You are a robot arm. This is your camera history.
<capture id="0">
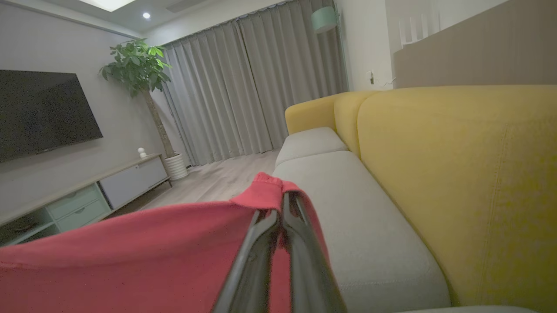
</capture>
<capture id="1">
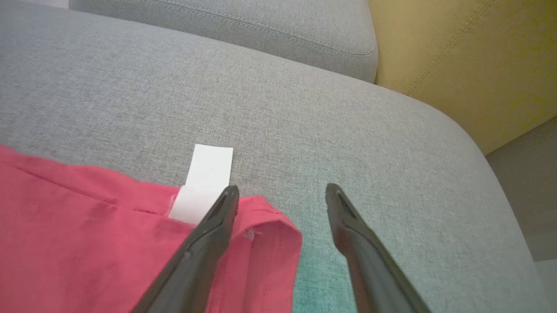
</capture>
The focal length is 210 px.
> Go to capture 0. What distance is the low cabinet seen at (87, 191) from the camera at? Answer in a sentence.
Its depth is about 1.88 m.
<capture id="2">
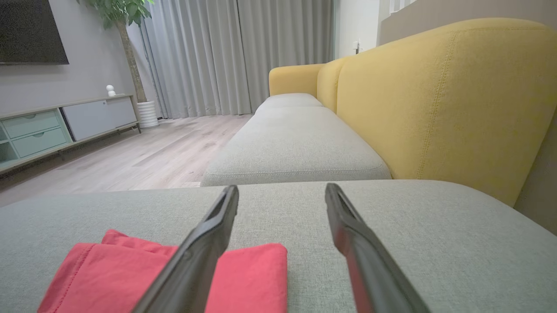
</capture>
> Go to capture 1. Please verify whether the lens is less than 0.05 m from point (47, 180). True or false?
false
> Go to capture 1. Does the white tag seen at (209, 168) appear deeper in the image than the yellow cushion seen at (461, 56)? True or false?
false
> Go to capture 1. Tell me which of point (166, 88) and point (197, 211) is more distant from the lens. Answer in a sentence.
It's point (166, 88).
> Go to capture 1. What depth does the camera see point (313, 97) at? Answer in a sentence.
The depth is 0.21 m.
